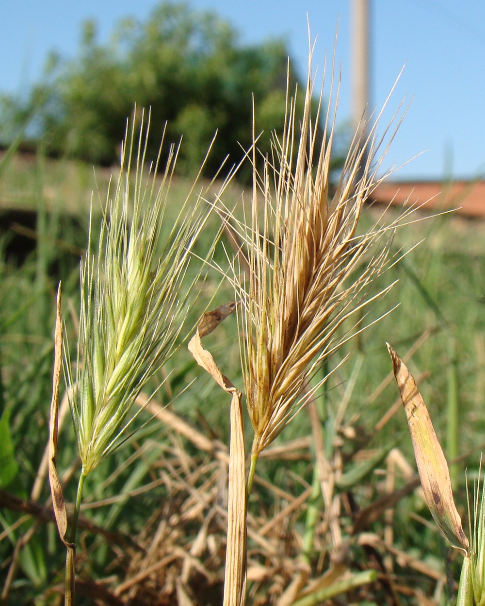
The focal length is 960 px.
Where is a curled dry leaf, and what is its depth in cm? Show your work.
Location: (53, 449)
Edges: (58, 290), (68, 602)
Size in the image = sqrt((68 - 58)^2 + (602 - 290)^2) = 312 px
Actual size: about 6.4 cm
Depth = focal length * actual size / size in the image = 960 * 6.4 / 312 = 19.7 cm
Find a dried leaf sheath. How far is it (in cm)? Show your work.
Location: (430, 457)
Edges: (388, 345), (466, 554)
Size in the image = sqrt((466 - 388)^2 + (554 - 345)^2) = 223 px
Actual size: about 4.7 cm
Depth = focal length * actual size / size in the image = 960 * 4.7 / 223 = 20.2 cm
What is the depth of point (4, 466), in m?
0.27
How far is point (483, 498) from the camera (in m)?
0.20
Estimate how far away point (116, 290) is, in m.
0.21
